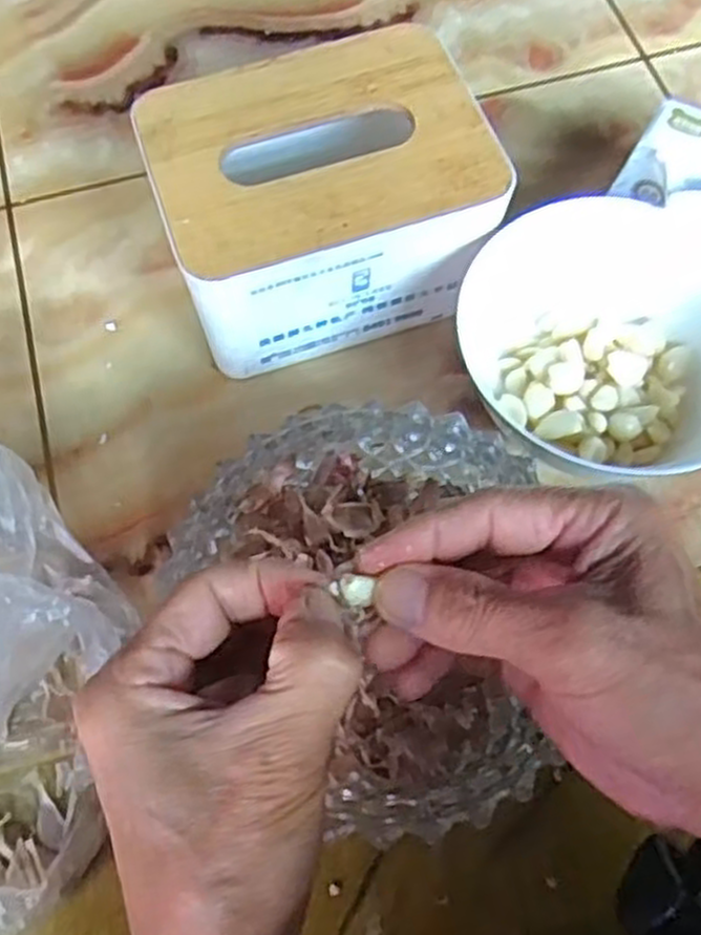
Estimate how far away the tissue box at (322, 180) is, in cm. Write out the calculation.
Opposite edges: (170, 251), (503, 146)
Actual size ≈ 18.0 cm
Size in the image = √((503 − 170)² + (251 − 146)²) = 349 px
Focal length ≈ 830 px
Distance from the camera = focal length × actual size / size in the image = 830 × 18.0 / 349 = 42.8 cm
